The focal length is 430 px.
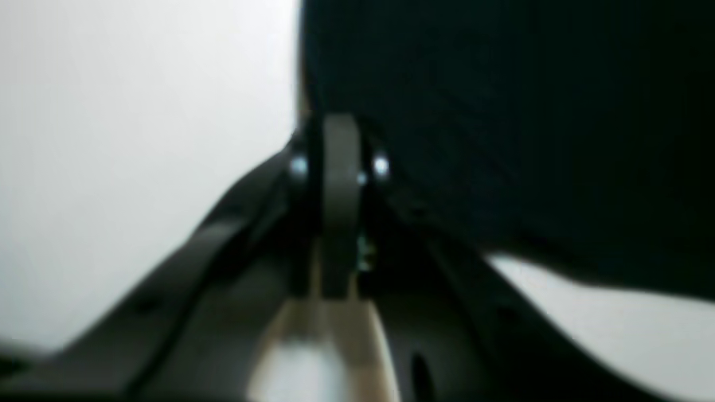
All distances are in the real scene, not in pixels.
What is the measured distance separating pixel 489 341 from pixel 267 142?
0.082 m

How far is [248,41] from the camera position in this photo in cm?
12.4

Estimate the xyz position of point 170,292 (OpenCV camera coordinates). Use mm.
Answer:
(-28, 13, 63)

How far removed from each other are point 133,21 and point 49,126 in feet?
0.127

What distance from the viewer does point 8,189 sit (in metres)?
0.115

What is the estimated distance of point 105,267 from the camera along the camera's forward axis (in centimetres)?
11.4

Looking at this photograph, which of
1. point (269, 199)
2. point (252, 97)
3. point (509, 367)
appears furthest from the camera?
point (252, 97)

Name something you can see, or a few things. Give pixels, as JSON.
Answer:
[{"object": "black cloth", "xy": [564, 80]}]

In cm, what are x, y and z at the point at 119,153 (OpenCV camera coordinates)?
(-6.7, -1.4, 11.7)

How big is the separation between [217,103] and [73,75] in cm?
4.4

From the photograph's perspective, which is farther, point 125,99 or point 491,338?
point 125,99

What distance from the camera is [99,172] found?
116mm

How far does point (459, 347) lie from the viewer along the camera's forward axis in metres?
0.067

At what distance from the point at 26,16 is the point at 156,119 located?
52 millimetres

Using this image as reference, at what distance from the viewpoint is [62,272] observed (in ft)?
0.372

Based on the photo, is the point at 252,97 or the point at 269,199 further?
the point at 252,97

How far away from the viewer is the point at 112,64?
0.119m

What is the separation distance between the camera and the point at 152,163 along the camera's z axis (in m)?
0.117
